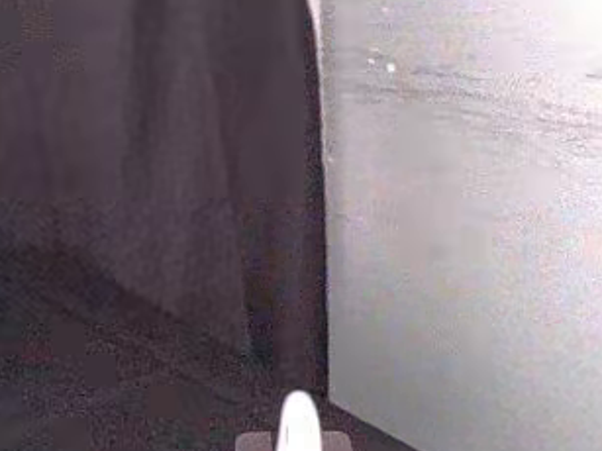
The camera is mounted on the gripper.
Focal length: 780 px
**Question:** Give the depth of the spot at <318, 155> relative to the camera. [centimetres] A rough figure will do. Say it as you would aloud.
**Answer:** eighty-eight centimetres

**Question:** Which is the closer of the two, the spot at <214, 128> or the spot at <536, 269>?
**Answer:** the spot at <536, 269>

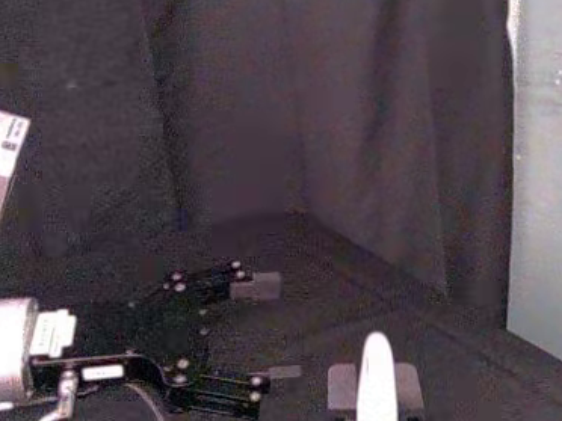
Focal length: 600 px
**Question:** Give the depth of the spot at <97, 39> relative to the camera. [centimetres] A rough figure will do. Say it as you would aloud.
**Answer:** seventy-two centimetres

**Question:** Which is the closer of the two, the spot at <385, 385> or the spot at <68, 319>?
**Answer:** the spot at <385, 385>

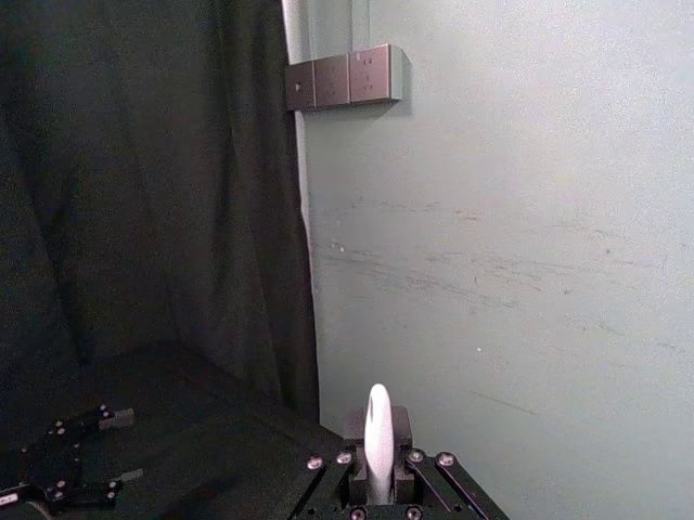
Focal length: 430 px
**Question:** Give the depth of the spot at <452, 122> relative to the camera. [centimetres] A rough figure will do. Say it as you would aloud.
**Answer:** seventy-one centimetres

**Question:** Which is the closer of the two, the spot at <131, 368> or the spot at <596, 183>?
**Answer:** the spot at <596, 183>

